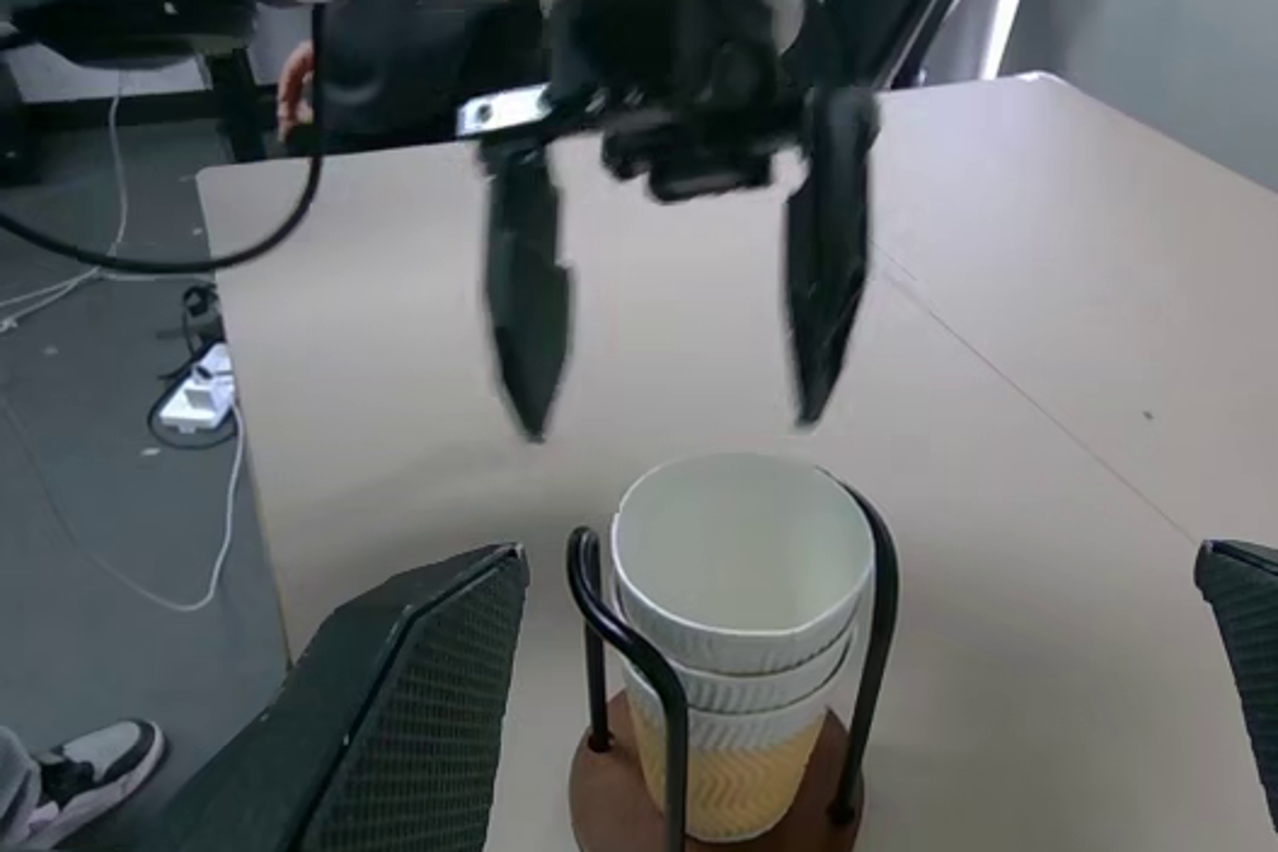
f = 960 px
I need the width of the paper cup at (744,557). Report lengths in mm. roughly 68 mm
